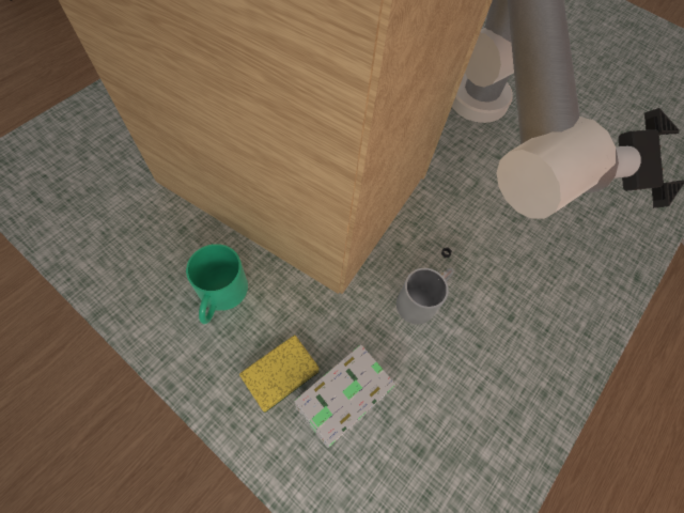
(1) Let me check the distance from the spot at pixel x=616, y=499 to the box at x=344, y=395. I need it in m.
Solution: 1.308
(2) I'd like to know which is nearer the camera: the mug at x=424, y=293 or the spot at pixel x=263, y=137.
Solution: spot at pixel x=263, y=137
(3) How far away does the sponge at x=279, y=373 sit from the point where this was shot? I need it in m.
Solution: 0.633
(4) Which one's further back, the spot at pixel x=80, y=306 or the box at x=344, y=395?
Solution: spot at pixel x=80, y=306
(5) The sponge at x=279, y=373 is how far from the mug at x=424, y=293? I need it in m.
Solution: 0.276
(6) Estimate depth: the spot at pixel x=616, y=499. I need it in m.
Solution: 1.368
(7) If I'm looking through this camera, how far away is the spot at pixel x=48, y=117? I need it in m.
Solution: 0.857
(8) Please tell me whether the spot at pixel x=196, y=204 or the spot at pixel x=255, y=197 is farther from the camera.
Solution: spot at pixel x=196, y=204
